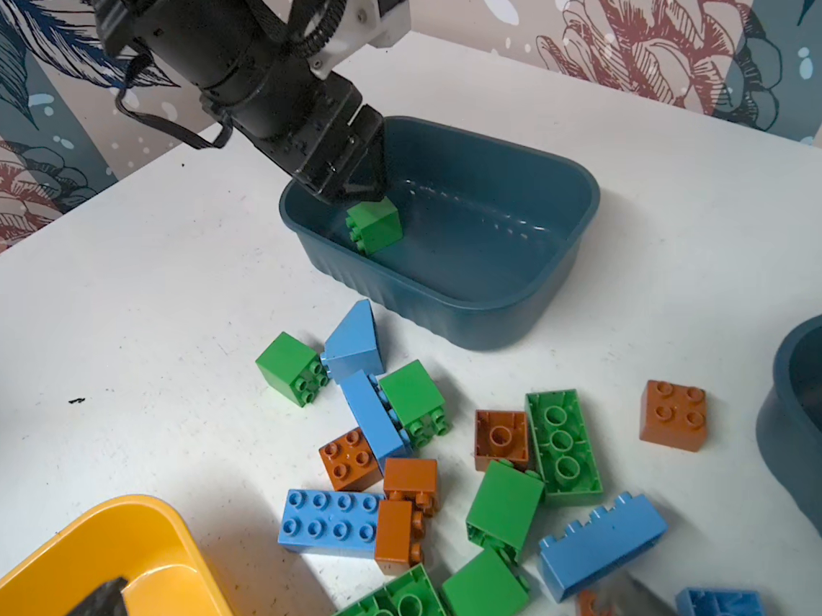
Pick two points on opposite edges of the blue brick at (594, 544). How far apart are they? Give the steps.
Actual size ≈ 6.8 cm
Edges: (542, 576), (655, 508)
Size in the image = √((655 - 542)² + (576 - 508)²) = 132 px
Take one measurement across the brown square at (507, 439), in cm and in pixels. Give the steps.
Actual size ≈ 3.4 cm
Edges: (475, 441), (529, 438)
Size in the image = √((529 - 475)² + (441 - 438)²) = 54 px
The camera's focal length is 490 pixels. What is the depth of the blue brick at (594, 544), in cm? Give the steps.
Depth = focal length · actual size / size in the image = 490 · 6.8 / 132 = 25.2 cm
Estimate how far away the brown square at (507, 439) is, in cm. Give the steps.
Depth = focal length · actual size / size in the image = 490 · 3.4 / 54 = 30.9 cm
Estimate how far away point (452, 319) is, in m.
0.34
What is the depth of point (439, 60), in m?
0.66
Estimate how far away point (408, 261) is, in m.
0.44
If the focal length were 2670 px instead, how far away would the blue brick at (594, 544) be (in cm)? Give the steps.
Depth = focal length · actual size / size in the image = 2670 · 6.8 / 132 = 137.5 cm
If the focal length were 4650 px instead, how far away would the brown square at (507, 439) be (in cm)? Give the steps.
Depth = focal length · actual size / size in the image = 4650 · 3.4 / 54 = 292.8 cm
